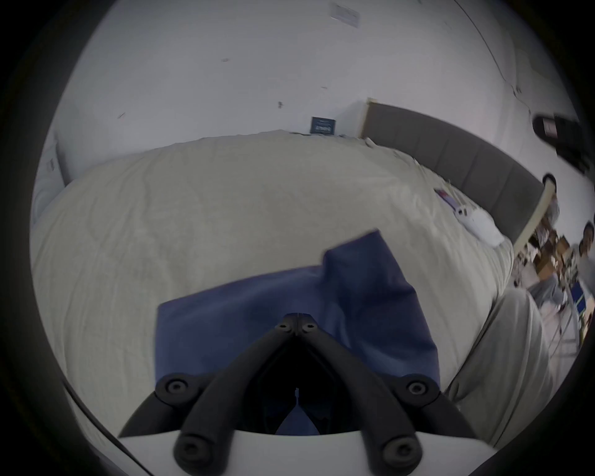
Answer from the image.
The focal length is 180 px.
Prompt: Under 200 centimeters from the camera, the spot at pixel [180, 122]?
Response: yes

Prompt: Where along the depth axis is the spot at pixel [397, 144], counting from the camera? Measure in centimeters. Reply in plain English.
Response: From where the picture was taken, the spot at pixel [397, 144] is about 78.1 centimeters away.

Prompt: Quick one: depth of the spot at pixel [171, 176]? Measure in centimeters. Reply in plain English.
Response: From the viewpoint of this photo, the spot at pixel [171, 176] is 36.2 centimeters away.

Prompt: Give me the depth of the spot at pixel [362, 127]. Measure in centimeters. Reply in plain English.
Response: Seen from the camera, the spot at pixel [362, 127] lies at a depth of 101.3 centimeters.

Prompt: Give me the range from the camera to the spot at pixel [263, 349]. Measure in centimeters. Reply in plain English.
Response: In this image, the depth of the spot at pixel [263, 349] is roughly 6.9 centimeters.

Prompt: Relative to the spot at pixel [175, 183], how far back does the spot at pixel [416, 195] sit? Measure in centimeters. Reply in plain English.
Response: The difference in camera distance, the spot at pixel [416, 195] minus the spot at pixel [175, 183], is 10.5 centimeters.

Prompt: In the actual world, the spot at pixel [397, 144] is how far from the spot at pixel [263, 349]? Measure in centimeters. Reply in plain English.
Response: Between the spot at pixel [397, 144] and the spot at pixel [263, 349], the distance is 107.1 centimeters.

